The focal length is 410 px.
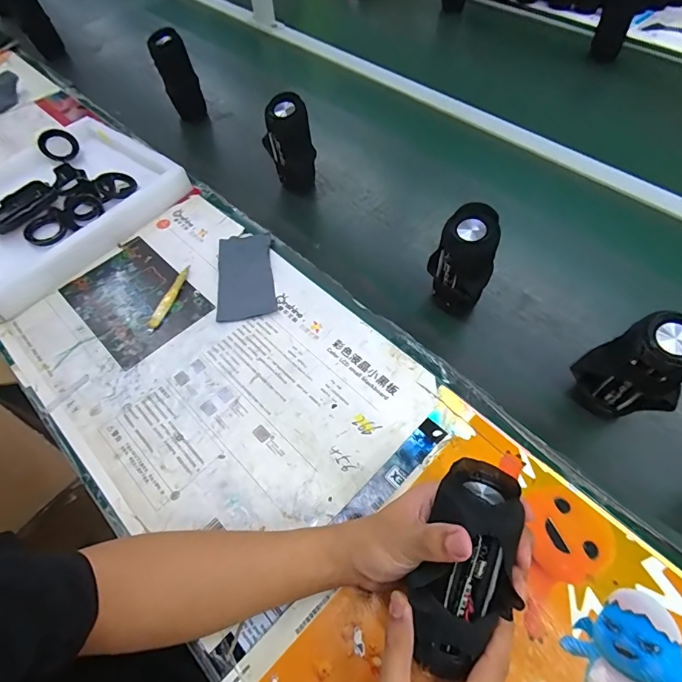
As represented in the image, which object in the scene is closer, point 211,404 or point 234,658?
point 234,658

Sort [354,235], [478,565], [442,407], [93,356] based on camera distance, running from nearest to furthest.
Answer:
1. [478,565]
2. [442,407]
3. [93,356]
4. [354,235]

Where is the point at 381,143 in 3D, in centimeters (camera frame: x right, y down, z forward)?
(9.0, -44.0, 91.9)

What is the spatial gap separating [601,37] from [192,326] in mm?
1166

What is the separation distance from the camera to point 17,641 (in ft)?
0.894

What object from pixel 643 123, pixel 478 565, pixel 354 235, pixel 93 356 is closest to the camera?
pixel 478 565

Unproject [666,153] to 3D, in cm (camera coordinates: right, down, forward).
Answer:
(80.6, -46.5, 102.1)

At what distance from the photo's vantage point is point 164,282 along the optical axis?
616mm

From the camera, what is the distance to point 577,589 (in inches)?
15.44

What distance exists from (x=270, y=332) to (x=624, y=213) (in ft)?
2.278

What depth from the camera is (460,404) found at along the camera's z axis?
50.2 centimetres

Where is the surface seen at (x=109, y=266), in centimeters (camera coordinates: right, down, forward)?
(-36.0, -11.5, 64.0)

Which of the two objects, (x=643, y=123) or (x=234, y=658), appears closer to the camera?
(x=234, y=658)

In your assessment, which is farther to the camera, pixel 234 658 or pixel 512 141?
pixel 512 141

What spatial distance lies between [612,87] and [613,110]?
2.11 inches

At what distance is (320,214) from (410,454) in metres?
0.442

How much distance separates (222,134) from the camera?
0.895 meters

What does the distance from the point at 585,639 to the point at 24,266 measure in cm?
81.8

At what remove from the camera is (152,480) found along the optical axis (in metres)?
0.465

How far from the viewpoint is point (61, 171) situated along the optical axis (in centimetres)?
70.9

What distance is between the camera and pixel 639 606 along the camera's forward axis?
1.263 feet

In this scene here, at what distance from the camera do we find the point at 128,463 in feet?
1.560

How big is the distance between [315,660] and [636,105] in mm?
1332
